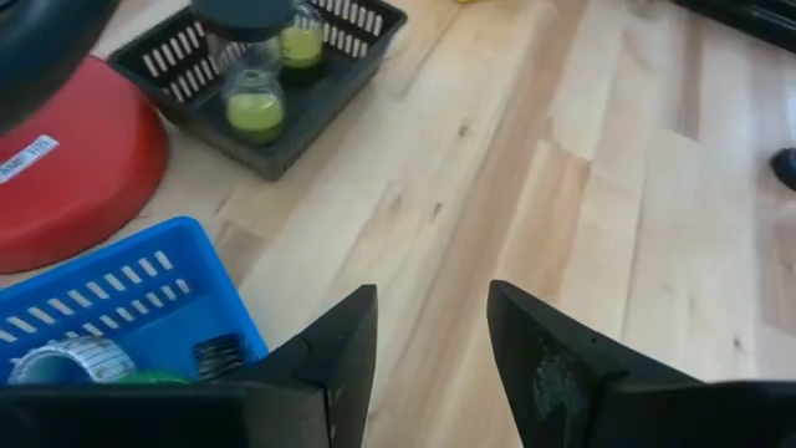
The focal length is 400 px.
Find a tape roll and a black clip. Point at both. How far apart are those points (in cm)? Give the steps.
Tape roll: pixel (56, 365), depth ~ 17.2 cm
Black clip: pixel (220, 356), depth ~ 16.8 cm
Offset in the image plane ~ 7.3 cm
Depth offset = 17.2 - 16.8 = 0.4 cm
Total distance = sqrt(offset in the image plane**2 + depth offset**2) = sqrt(7.3**2 + 0.4**2) = 7.3 cm
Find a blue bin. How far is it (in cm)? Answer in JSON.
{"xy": [118, 299], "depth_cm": 18.6}
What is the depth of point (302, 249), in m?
0.242
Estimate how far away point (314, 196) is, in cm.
26.1
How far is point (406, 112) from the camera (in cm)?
30.8
